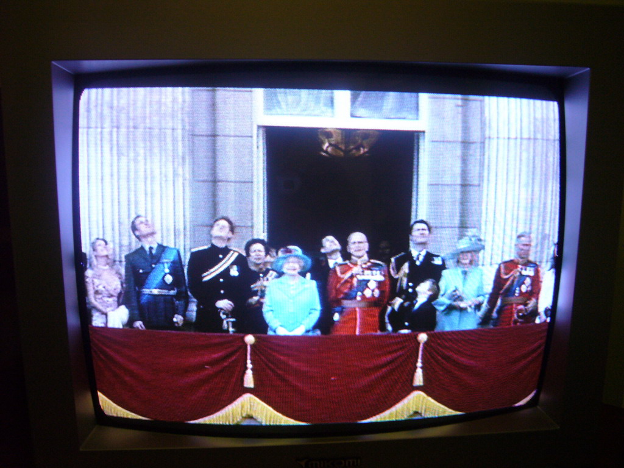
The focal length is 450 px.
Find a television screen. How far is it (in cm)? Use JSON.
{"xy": [312, 254], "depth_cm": 28.7}
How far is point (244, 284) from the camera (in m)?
0.288
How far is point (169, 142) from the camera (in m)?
0.278
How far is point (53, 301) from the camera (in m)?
0.274
